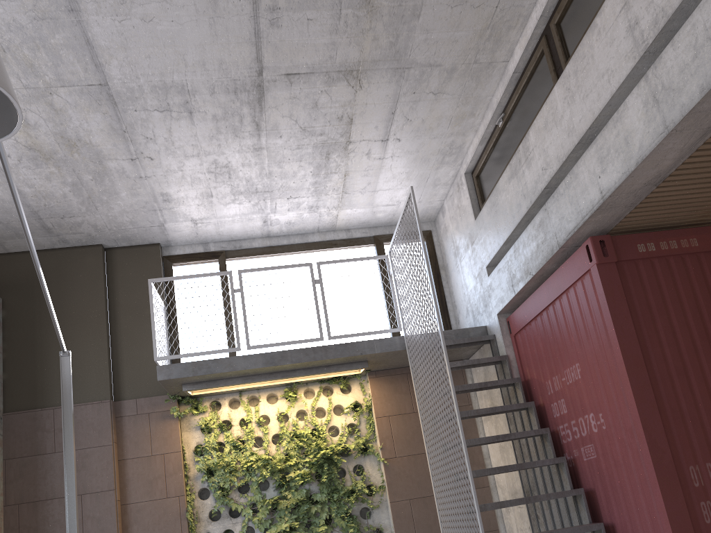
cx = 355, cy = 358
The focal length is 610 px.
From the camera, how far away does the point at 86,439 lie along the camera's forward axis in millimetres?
6841

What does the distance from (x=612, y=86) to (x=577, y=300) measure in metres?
1.69

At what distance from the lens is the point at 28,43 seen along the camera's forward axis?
4515 mm

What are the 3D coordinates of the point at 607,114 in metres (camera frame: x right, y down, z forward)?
(1.77, -1.72, 4.29)

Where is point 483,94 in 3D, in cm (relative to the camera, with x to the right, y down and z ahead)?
(124, -257, 591)

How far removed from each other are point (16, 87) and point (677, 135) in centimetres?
490

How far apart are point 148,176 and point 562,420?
4.81 meters

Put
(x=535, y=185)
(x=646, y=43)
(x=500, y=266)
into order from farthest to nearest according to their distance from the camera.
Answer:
1. (x=500, y=266)
2. (x=535, y=185)
3. (x=646, y=43)

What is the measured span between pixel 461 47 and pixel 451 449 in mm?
3503

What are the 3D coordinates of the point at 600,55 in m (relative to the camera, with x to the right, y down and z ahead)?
(1.67, -2.07, 4.16)

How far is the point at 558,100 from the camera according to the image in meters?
4.77

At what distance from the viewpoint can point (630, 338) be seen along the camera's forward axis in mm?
4575

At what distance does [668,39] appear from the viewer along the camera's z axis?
3.64m

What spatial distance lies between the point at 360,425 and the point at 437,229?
9.56 feet

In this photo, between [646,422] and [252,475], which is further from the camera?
[252,475]

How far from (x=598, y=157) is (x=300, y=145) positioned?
10.1 feet

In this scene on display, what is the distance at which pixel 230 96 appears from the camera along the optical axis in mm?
5397

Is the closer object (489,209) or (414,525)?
(489,209)

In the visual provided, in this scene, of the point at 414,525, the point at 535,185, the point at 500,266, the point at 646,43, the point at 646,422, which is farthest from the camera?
the point at 414,525

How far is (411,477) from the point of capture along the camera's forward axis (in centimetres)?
718

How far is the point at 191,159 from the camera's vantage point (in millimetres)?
6173

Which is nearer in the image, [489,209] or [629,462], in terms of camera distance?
[629,462]

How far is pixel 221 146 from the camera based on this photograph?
6056mm
